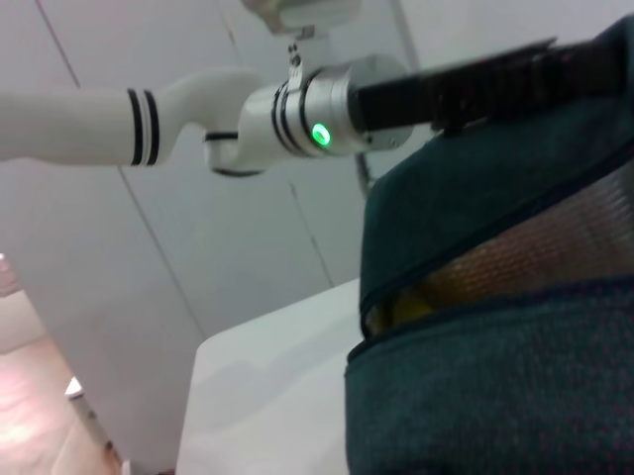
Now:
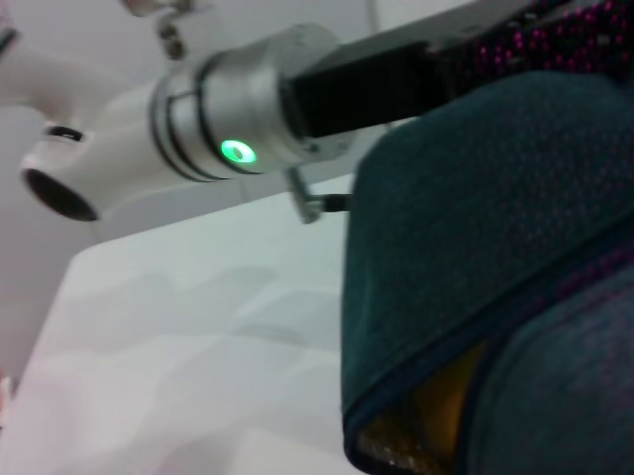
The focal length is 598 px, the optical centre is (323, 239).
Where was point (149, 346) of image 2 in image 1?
[265, 415]
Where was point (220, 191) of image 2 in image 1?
[300, 267]
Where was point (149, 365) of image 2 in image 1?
[268, 431]
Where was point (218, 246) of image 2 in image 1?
[311, 323]
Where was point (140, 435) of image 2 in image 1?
out of view
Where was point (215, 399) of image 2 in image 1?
[328, 457]
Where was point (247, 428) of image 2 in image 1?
out of view
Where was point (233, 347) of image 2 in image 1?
[337, 412]
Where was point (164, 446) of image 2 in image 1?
out of view
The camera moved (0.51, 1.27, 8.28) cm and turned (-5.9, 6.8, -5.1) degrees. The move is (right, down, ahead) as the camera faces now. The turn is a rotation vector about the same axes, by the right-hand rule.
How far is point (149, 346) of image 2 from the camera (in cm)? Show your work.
Match in image 1: (265, 415)
Lens distortion: small
Without the rotation = (265, 415) rotated by (5.9, -6.8, 5.1) degrees = (182, 344)
Shift in x = 182 - 149 = 33 px
Pixels from centre = 182 - 323 = -141 px
Depth = (focal length * move right - pixels from centre * move ahead) / shift = (598 * 0.51 - (-141) * 8.28) / 33 = (304.98 - (-1167.48)) / 33 = 1472.46 / 33 = 44.6 cm
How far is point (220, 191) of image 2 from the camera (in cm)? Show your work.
Match in image 1: (300, 267)
Lens distortion: small
Without the rotation = (300, 267) rotated by (5.9, -6.8, 5.1) degrees = (229, 200)
Shift in x = 229 - 220 = 9 px, too small to triangulate
Estimated depth ≈ 124.4 cm
